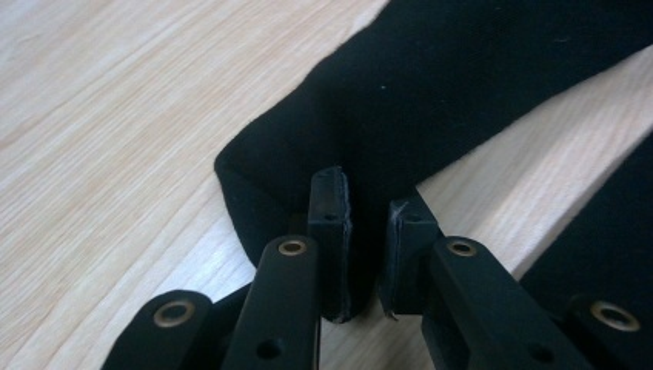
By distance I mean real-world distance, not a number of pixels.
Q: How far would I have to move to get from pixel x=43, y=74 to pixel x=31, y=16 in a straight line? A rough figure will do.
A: It comes to 6 centimeters.
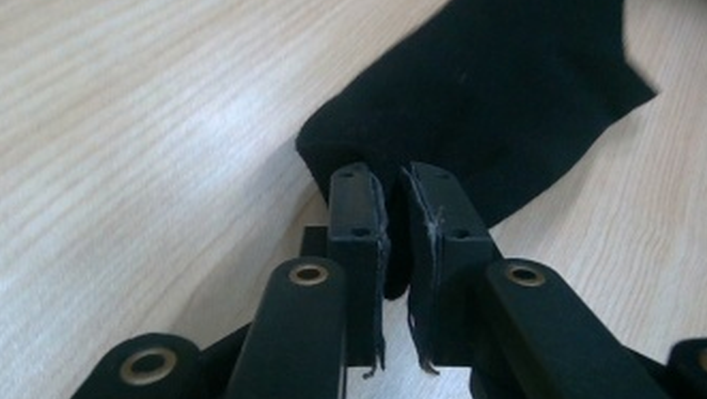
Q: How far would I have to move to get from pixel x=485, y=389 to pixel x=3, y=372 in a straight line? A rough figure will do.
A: It comes to 10 centimeters.
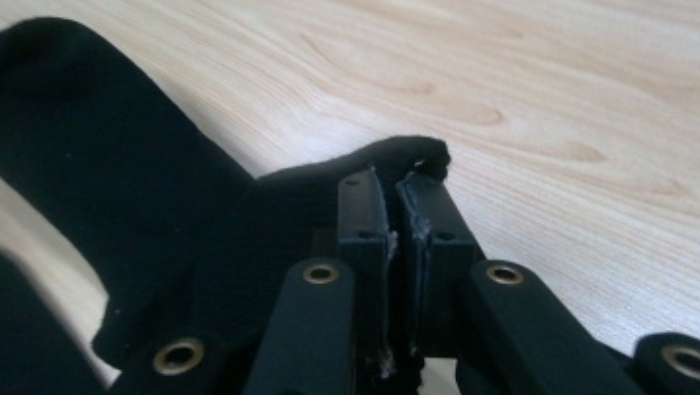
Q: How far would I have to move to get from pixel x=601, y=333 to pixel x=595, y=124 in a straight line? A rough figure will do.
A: It comes to 10 centimeters.
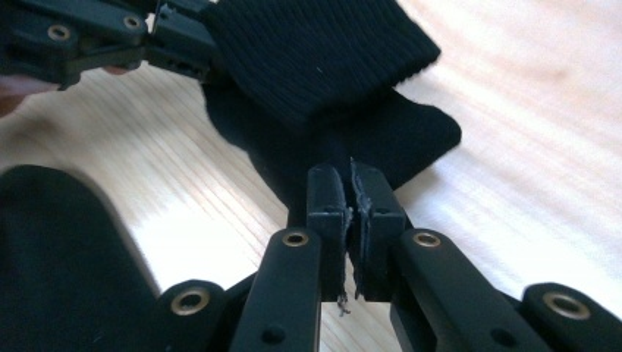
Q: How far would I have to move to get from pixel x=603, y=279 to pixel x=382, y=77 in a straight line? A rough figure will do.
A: It comes to 11 centimeters.
